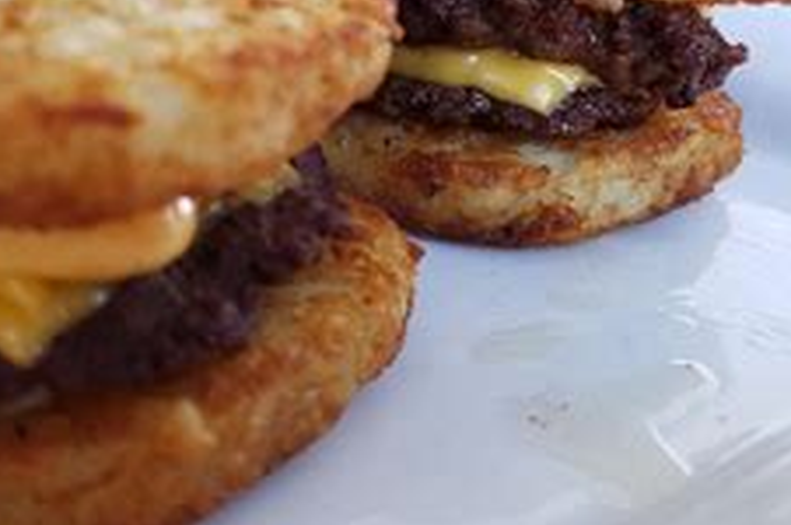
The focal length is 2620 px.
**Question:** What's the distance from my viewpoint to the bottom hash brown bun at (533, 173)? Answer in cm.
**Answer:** 35.7 centimeters

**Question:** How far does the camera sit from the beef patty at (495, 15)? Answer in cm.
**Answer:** 36.0 centimeters

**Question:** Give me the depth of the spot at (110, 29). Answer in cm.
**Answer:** 27.6 centimeters

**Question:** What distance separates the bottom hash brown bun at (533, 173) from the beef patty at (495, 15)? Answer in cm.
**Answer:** 2.2 centimeters

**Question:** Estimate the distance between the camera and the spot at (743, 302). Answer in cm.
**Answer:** 34.1 centimeters

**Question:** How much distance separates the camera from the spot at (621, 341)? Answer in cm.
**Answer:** 33.1 centimeters

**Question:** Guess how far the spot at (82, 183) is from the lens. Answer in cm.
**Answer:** 26.4 centimeters

